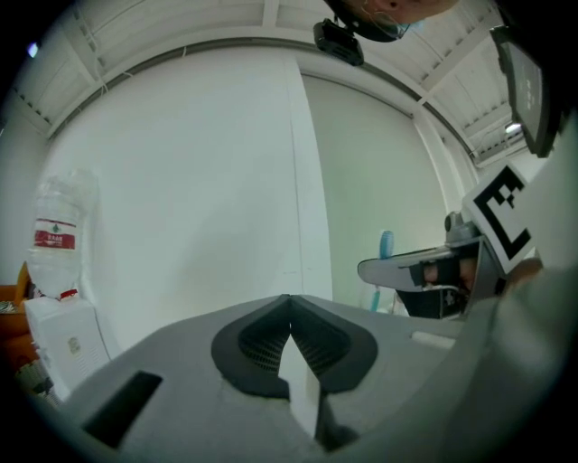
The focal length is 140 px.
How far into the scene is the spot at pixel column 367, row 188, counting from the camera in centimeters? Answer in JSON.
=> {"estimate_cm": 69.0}
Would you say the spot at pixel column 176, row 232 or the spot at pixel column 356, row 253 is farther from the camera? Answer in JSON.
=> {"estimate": "spot at pixel column 356, row 253"}
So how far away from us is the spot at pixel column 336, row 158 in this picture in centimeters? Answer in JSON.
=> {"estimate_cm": 68.3}
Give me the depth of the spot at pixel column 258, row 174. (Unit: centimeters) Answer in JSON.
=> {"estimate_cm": 41.0}
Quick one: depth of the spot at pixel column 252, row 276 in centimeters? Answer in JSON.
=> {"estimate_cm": 36.3}
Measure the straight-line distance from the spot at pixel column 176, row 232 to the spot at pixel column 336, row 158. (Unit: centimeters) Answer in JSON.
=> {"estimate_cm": 79.9}
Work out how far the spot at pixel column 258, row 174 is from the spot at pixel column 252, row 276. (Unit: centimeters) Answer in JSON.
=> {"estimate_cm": 31.1}
